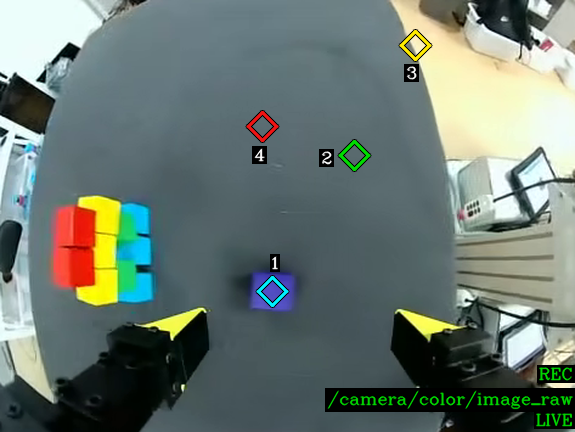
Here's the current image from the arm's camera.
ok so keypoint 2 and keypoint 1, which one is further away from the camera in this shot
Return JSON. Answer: {"answer": "keypoint 2"}
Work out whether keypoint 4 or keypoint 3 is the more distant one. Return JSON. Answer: {"answer": "keypoint 3"}
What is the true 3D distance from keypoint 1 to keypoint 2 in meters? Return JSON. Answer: {"answer_m": 0.146}
